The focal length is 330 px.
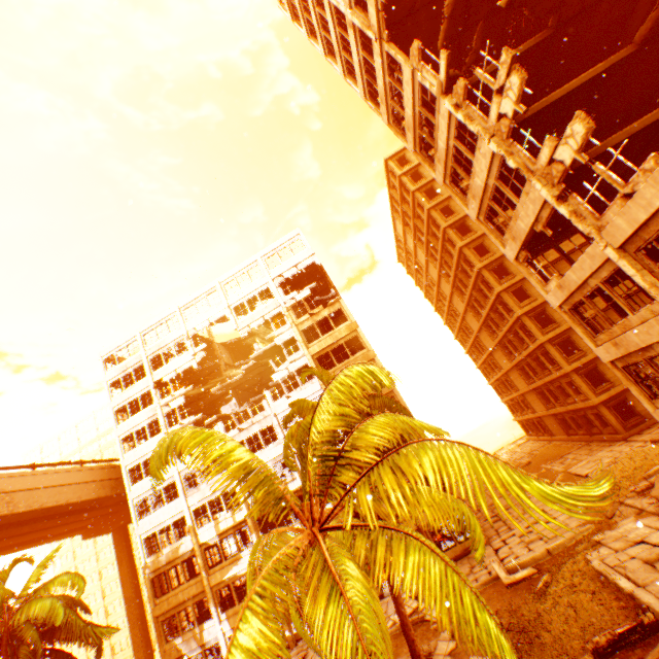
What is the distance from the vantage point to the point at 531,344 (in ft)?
105

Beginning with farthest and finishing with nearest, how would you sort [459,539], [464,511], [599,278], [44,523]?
[44,523] → [459,539] → [599,278] → [464,511]

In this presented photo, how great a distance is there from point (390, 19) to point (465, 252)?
22167 mm

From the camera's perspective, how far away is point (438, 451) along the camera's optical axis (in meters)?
4.49

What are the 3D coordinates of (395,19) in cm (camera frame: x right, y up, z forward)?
(332, 1552, 1647)

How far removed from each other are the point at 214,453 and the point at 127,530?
4481 centimetres

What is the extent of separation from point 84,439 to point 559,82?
93.5 metres

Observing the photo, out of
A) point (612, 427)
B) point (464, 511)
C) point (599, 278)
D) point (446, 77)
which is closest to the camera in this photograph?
point (464, 511)

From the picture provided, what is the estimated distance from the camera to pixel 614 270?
37.1ft

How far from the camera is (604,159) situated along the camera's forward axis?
12.4 meters

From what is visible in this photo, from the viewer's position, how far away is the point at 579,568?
12.5 m

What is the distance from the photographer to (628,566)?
11211 millimetres

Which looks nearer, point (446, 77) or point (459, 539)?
point (446, 77)

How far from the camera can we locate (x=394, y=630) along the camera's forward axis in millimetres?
17344

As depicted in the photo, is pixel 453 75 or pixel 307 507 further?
pixel 453 75

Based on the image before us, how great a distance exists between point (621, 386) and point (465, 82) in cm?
2719

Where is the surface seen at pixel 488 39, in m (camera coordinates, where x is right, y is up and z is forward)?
(7.75, 14.12, 16.05)

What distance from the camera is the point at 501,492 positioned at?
4.01 metres

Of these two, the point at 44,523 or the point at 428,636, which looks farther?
the point at 44,523

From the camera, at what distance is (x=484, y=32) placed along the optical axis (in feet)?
51.2

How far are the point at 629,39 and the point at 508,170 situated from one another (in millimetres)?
9012

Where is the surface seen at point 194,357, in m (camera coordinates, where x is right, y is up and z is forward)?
(-13.11, -2.74, 31.89)

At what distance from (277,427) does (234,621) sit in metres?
13.8
